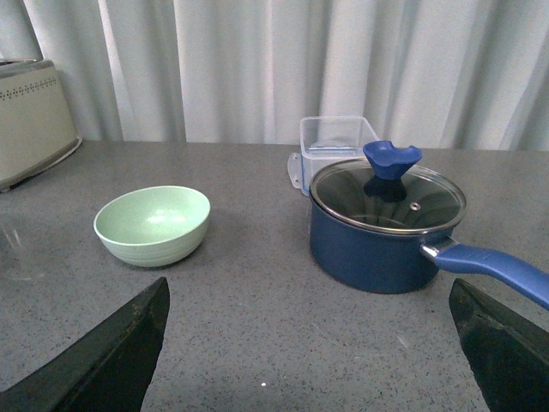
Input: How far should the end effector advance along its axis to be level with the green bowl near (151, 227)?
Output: Approximately 31.1 cm.
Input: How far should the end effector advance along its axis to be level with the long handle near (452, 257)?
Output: Approximately 16.4 cm.
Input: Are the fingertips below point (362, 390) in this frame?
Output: No.
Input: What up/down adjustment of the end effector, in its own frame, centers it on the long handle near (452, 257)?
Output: It's 11.7 cm down in the gripper's frame.
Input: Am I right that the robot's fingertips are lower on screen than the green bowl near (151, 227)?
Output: Yes.
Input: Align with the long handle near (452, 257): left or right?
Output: Confirmed: right.
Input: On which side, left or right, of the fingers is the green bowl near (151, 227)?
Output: Pretty sure it's left.
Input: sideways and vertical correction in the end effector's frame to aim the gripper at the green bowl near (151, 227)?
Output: Move the gripper 17.6 cm left and 18.1 cm down.
